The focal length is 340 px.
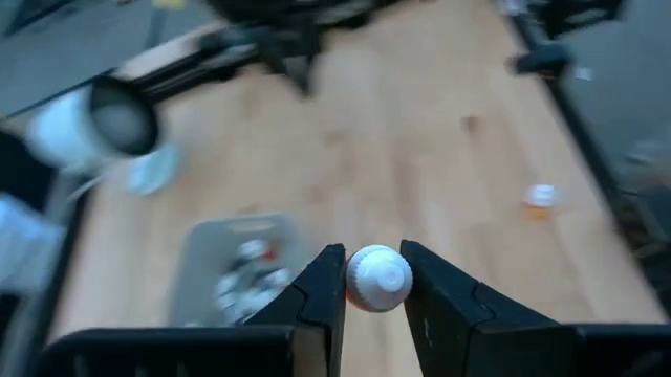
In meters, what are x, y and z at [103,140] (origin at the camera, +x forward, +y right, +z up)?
(0.416, -0.290, 0.064)

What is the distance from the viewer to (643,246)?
26.4 centimetres

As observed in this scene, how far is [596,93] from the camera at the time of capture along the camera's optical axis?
1.193 ft

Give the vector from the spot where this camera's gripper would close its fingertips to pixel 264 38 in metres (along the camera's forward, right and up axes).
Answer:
(0.198, -0.077, 0.159)

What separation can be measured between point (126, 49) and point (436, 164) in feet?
10.080

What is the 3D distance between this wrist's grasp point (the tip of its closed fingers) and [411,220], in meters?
0.275

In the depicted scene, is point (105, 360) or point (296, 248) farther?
point (296, 248)

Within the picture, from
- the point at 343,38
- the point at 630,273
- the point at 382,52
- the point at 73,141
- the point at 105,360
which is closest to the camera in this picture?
the point at 105,360

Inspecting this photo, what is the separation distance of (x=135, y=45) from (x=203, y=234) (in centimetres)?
291.2

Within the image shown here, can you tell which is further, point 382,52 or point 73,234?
point 73,234

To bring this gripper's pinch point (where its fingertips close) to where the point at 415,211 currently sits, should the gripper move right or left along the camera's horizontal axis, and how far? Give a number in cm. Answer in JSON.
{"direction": "right", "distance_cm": 7.6}

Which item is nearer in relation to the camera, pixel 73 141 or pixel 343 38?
pixel 73 141

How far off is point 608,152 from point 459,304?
0.368 metres

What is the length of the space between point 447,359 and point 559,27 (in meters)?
0.491

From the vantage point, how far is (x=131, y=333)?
35mm

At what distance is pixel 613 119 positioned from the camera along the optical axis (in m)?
0.346

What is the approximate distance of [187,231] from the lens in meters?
0.486

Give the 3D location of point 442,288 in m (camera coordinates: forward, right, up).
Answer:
(0.072, 0.022, -0.020)

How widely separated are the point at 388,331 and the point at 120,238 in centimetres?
44.5

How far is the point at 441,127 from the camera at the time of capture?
41.1cm

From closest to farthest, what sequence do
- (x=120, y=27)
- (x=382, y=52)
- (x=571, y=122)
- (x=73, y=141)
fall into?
1. (x=571, y=122)
2. (x=73, y=141)
3. (x=382, y=52)
4. (x=120, y=27)

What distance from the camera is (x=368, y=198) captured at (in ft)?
1.333

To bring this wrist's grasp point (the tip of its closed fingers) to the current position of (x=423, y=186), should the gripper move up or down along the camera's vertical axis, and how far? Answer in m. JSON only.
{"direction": "up", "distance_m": 0.025}

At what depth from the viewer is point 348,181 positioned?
42.6 cm

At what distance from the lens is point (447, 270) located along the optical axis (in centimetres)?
8.2

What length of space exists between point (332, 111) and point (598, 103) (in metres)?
0.313

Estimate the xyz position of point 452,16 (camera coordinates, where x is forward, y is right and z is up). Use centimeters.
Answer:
(48.4, 16.4, 25.3)
